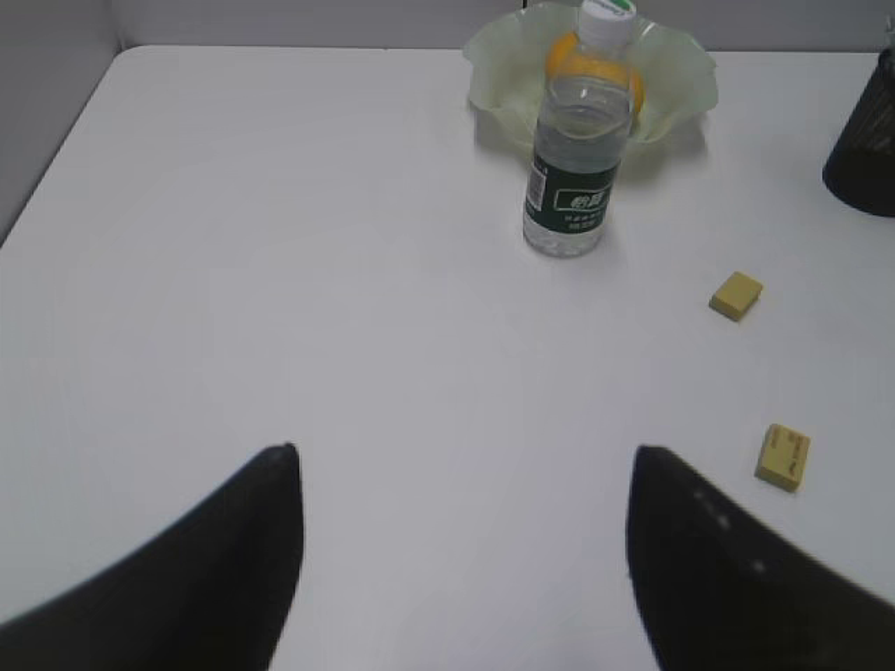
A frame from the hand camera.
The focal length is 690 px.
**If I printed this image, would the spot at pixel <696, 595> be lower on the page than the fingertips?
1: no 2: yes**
2: yes

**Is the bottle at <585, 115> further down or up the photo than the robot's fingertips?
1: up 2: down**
1: up

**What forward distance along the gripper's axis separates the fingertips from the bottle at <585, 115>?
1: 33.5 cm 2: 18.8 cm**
1: 33.5 cm

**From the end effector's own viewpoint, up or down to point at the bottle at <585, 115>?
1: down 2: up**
2: up

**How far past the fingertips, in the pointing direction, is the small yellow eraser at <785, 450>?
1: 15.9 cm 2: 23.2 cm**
2: 23.2 cm

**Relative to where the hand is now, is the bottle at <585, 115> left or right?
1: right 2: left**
1: right

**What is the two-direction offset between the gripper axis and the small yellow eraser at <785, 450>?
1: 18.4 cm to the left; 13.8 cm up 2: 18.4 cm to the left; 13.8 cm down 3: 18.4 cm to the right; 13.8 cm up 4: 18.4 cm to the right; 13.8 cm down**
4: 18.4 cm to the right; 13.8 cm down

